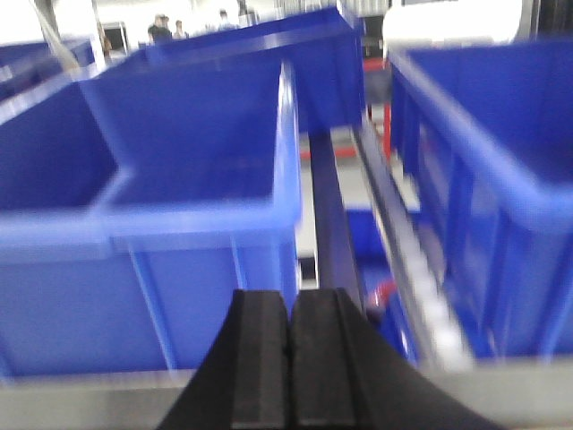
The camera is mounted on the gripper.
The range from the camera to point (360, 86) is 0.749 meters.
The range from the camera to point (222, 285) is 0.314 meters.
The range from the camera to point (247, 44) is 1.017 meters.
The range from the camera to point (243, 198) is 0.638 meters.
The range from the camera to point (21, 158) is 0.543 meters.
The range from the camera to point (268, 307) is 0.102 meters.
